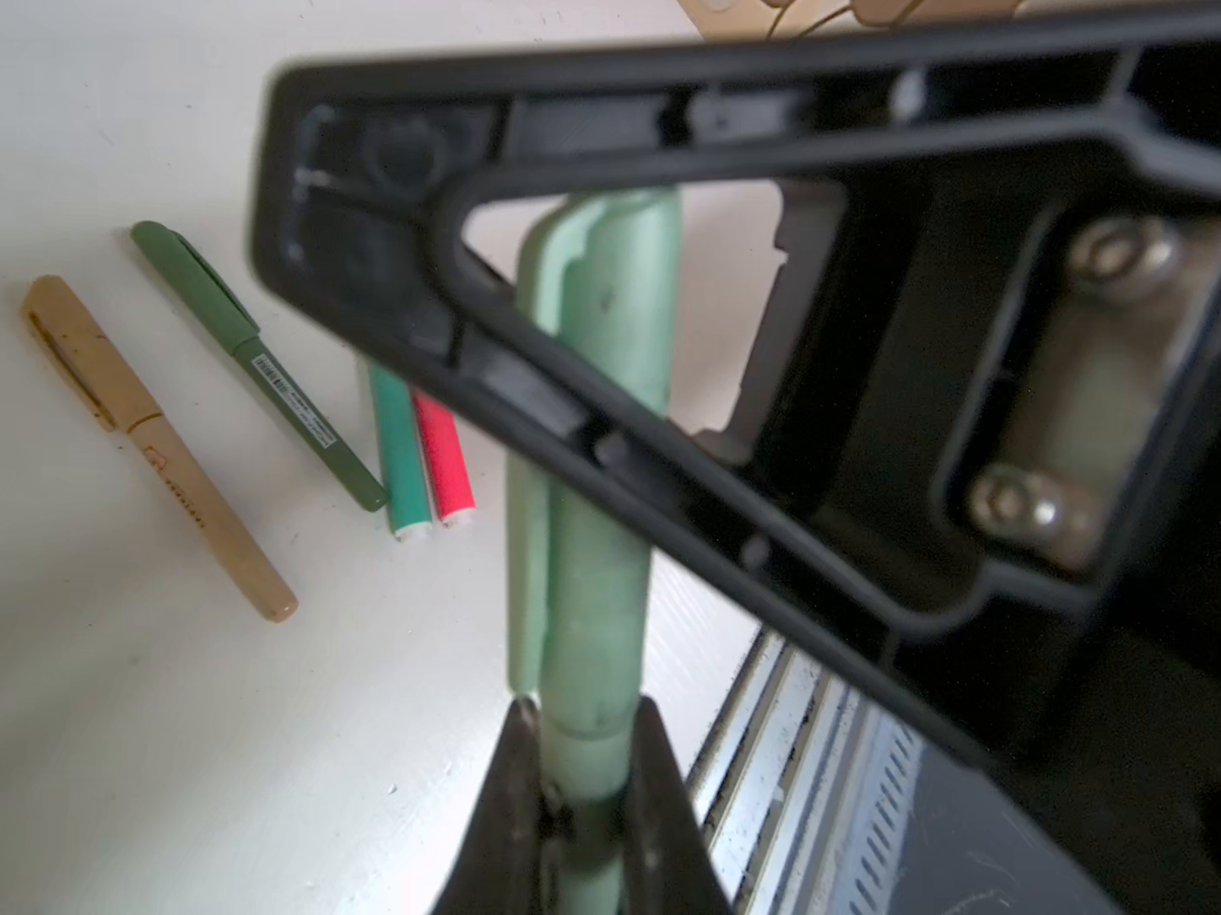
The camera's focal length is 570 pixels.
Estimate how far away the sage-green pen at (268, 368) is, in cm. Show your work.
Actual span: about 13.7 cm
Edges: (144, 221), (383, 504)
Span in pixels = sqrt((383 - 144)^2 + (504 - 221)^2) = 370 px
Depth = focal length * actual span / span in pixels = 570 * 13.7 / 370 = 21.1 cm
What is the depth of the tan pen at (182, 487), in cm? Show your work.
Actual span: about 13.5 cm
Edges: (31, 286), (282, 619)
Span in pixels = sqrt((282 - 31)^2 + (619 - 286)^2) = 417 px
Depth = focal length * actual span / span in pixels = 570 * 13.5 / 417 = 18.5 cm
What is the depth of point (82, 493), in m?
0.184
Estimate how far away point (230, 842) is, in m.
0.170
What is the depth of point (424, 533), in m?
0.237
